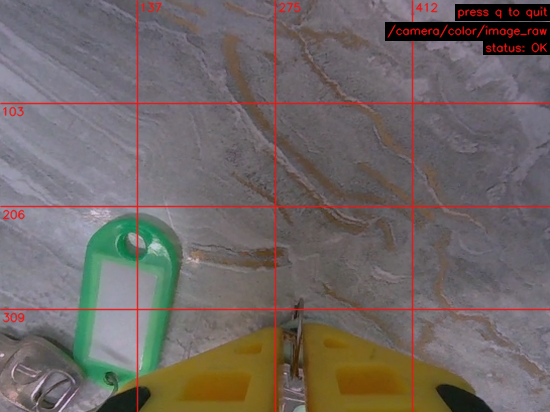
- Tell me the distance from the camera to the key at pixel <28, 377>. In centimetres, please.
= 10.7
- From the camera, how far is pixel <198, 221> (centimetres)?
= 9.5
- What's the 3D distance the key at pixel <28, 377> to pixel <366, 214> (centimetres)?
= 9.8
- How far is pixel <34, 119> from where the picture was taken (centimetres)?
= 8.9
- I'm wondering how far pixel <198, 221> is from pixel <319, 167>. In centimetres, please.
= 3.1
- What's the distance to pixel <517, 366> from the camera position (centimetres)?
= 10.4
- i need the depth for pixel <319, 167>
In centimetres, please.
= 9.0
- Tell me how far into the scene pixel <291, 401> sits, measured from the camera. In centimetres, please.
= 10.8
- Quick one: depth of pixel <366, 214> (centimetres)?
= 9.3
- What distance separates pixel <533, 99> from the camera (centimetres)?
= 8.3
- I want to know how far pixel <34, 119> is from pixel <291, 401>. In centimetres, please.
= 9.5
